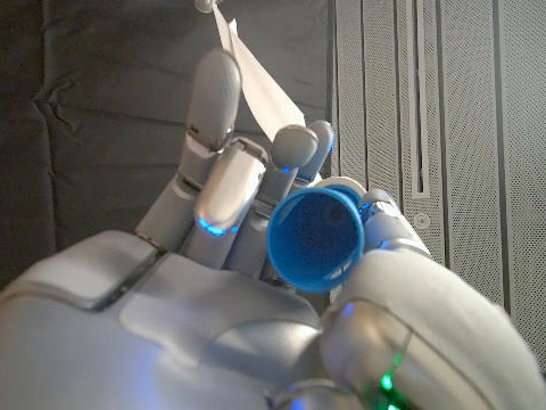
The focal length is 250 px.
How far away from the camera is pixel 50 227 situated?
1.328 ft

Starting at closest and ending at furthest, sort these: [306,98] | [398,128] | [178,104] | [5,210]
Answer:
[5,210] < [178,104] < [306,98] < [398,128]

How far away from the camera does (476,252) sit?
98.3cm

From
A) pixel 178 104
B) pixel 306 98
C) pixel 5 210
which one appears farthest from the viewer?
pixel 306 98

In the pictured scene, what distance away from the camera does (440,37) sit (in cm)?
94.3

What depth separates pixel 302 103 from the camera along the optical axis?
0.805m

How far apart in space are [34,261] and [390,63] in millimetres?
1221

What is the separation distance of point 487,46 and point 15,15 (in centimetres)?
120.8

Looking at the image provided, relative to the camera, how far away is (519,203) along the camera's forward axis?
35.21 inches

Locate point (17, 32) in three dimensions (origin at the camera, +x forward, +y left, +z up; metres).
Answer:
(0.378, 0.426, 0.266)

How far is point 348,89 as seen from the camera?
109.7 centimetres

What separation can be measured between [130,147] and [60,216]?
0.575 feet

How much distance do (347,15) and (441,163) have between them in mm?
636

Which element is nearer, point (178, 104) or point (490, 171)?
point (178, 104)

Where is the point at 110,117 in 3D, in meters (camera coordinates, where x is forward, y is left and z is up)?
(0.466, 0.321, 0.159)

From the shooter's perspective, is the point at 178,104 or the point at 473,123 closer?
the point at 178,104

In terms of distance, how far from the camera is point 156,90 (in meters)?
0.522

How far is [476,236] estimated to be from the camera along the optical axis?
0.973 m

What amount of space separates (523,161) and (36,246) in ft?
4.192

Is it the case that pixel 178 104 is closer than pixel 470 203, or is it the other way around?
pixel 178 104

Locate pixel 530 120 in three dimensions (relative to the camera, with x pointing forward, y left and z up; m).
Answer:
(0.853, -0.753, 0.231)

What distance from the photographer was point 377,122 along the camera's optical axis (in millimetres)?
1090

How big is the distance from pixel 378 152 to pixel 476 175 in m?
0.318
